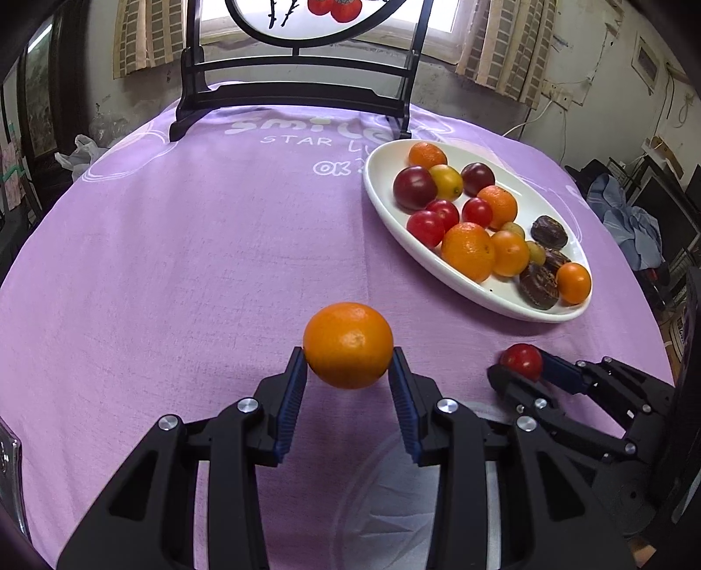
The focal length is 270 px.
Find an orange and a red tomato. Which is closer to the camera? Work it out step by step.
Orange: at (346, 343), depth ≈ 9.9 cm
Red tomato: at (524, 359), depth ≈ 13.5 cm
Compare the depths: 9.9 < 13.5
Closer: orange
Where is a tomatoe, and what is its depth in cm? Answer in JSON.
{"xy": [476, 210], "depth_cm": 20.9}
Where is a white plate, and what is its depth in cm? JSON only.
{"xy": [383, 159], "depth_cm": 24.3}
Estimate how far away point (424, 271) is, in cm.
19.4
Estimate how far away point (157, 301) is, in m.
0.15
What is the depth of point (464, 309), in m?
0.18
